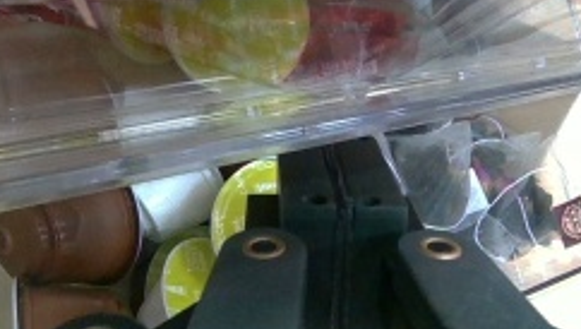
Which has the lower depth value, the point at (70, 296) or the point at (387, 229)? the point at (387, 229)
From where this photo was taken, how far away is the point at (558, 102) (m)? ~0.255 m
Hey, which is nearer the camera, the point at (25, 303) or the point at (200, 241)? the point at (25, 303)
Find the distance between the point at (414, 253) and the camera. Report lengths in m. ~0.078 m
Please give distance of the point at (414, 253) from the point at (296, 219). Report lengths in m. ~0.020 m
